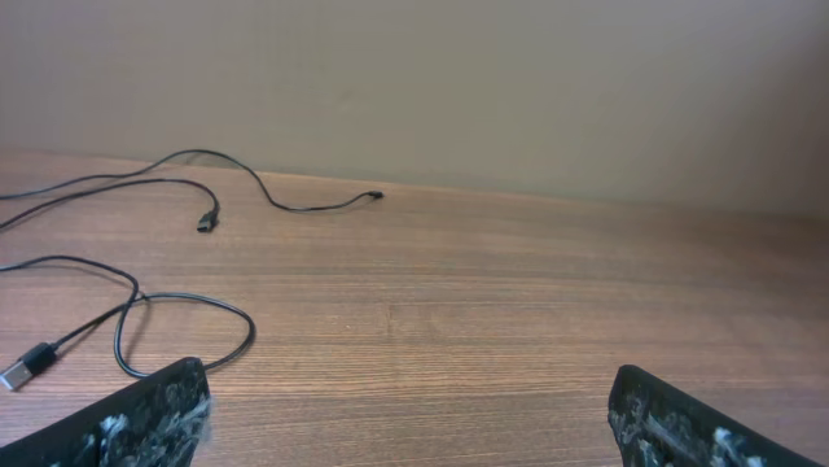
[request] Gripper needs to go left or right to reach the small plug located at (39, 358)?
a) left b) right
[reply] a)
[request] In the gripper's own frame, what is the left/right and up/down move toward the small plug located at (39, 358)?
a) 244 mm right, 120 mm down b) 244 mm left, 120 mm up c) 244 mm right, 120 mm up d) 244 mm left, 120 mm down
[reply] d)
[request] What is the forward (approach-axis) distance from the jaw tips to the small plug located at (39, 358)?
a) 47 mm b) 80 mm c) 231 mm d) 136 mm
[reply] d)
